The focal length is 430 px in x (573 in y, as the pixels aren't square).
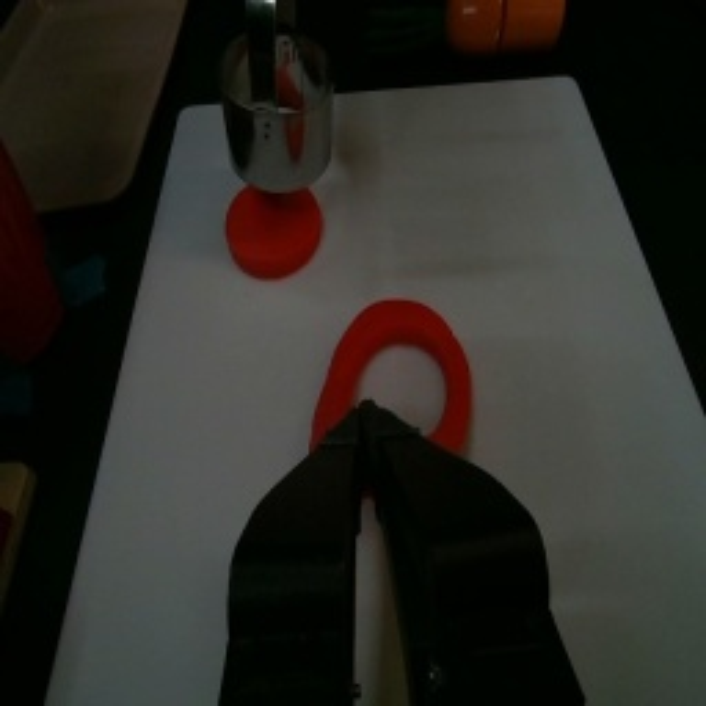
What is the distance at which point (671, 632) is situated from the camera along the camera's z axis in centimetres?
15.0

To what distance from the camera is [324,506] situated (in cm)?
8.5

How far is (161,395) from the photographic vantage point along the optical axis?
0.669 feet

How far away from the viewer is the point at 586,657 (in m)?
0.149

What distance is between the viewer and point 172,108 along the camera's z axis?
297mm

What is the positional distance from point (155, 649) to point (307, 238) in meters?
0.152

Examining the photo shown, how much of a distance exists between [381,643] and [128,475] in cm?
12.1

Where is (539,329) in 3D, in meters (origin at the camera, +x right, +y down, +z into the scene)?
(0.089, -0.009, 0.205)

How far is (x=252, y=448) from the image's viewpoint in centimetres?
19.2

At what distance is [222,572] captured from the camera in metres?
0.171

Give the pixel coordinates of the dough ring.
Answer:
(404, 373)

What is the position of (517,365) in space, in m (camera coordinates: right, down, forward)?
(0.075, 0.004, 0.197)

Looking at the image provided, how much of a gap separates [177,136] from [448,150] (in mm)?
173

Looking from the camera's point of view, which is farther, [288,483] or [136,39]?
[136,39]

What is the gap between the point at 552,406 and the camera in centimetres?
18.8

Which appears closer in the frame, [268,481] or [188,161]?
[268,481]

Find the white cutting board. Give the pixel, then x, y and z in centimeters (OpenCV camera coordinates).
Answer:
(566, 304), at (10.4, -1.8, 21.0)

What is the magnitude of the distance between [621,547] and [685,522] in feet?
0.088

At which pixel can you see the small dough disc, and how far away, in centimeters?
(277,233), 22.6 centimeters

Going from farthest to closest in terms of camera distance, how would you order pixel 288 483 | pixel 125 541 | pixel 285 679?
1. pixel 125 541
2. pixel 288 483
3. pixel 285 679
